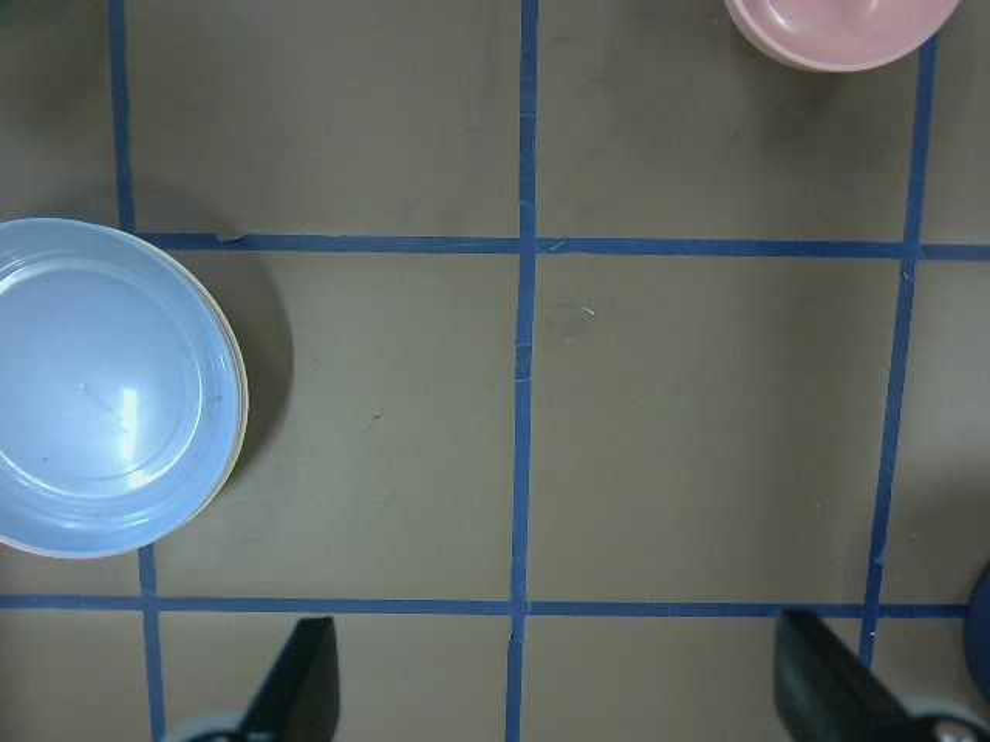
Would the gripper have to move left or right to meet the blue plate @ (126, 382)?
Left
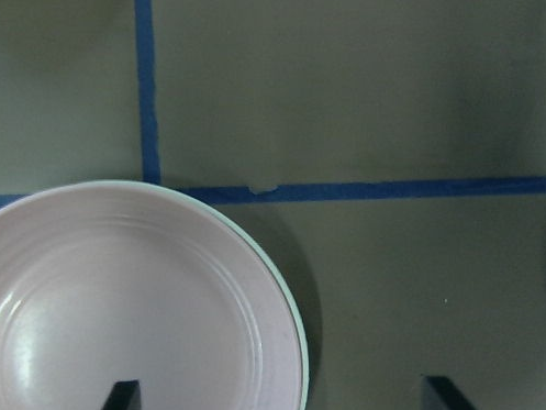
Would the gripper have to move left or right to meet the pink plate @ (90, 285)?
Left
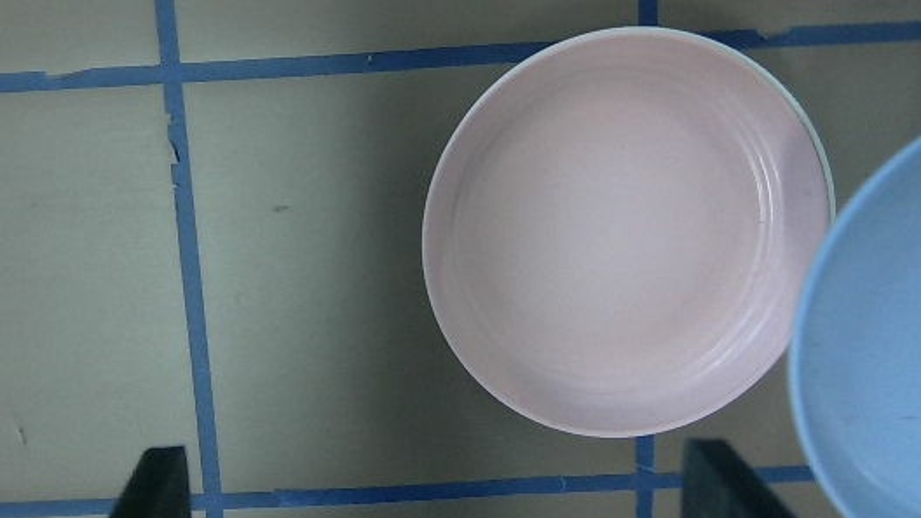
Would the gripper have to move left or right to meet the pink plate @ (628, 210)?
Right
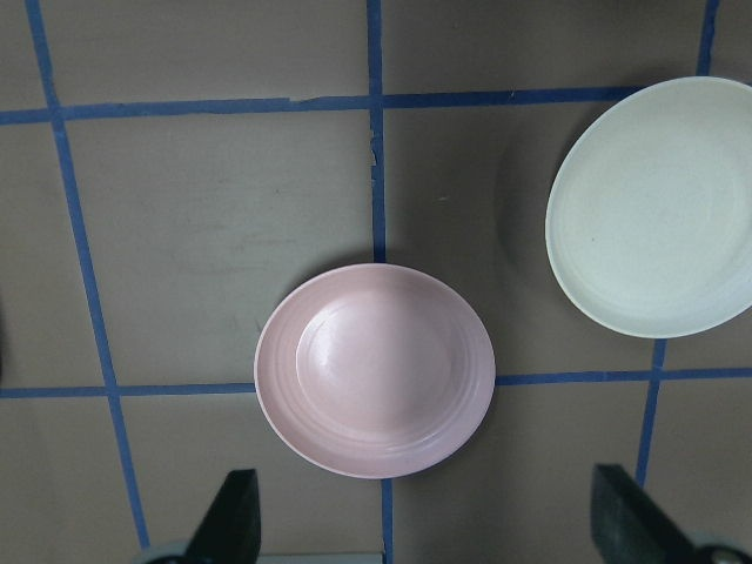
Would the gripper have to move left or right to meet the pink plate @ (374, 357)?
Left
